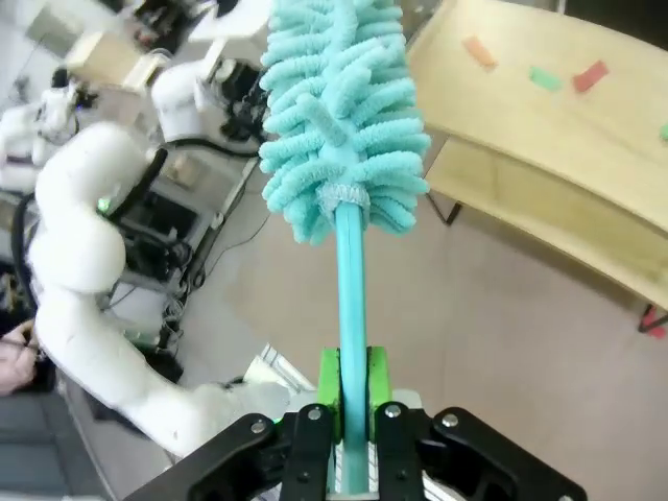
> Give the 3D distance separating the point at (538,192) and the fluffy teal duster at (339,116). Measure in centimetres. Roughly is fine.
Close to 56 cm.
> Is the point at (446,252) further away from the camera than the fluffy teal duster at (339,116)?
yes
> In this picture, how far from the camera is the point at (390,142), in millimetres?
Approximately 135 mm.
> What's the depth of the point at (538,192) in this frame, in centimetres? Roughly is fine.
56 cm from the camera.
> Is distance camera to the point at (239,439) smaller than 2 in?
no
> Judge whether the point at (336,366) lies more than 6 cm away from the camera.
yes
